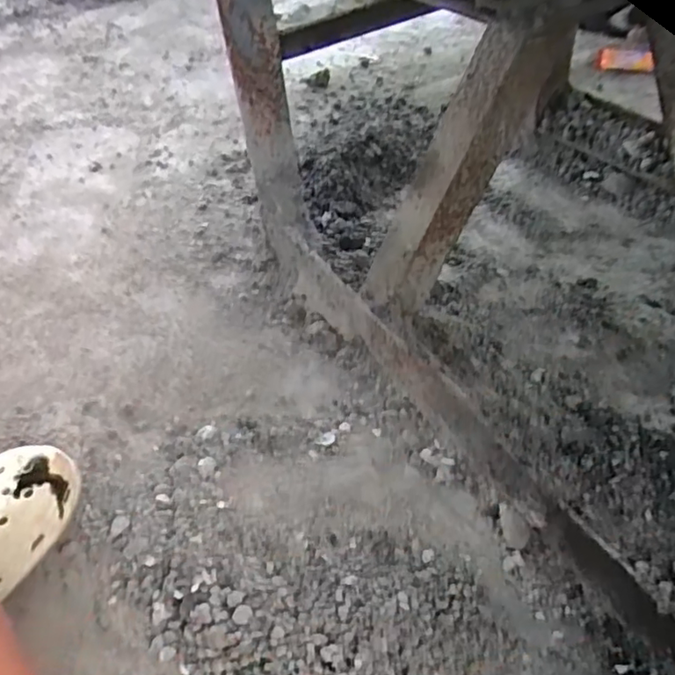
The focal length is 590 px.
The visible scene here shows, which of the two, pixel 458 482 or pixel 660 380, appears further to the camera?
pixel 660 380

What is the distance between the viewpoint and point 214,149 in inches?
41.67

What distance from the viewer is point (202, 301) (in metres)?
0.744

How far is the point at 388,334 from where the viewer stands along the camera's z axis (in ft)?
1.923

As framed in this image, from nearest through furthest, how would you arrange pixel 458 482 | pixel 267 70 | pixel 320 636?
1. pixel 320 636
2. pixel 458 482
3. pixel 267 70

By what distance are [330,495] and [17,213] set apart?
724 mm

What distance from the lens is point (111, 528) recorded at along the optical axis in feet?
1.621

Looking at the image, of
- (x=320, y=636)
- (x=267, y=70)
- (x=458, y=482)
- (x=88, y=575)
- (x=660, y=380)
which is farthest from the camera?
(x=267, y=70)

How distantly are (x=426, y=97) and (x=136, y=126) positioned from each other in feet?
1.836

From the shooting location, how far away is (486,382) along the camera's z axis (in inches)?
23.44

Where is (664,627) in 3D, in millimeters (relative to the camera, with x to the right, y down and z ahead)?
(208, 184, 377)

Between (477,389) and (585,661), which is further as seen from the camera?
(477,389)

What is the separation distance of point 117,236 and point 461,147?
54.1 centimetres

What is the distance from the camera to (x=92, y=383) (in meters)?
0.626

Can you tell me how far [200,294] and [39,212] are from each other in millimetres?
374

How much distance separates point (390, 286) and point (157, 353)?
0.270 meters

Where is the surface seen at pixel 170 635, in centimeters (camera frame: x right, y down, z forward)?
(-12.1, 21.6, 43.2)

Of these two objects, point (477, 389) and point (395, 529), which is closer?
point (395, 529)

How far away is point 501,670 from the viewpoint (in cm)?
42.2

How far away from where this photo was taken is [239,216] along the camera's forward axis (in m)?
0.884

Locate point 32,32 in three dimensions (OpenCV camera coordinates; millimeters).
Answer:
(-856, -853, 1664)

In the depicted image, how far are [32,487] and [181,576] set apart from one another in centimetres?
14.2

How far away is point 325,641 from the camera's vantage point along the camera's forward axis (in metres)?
0.413
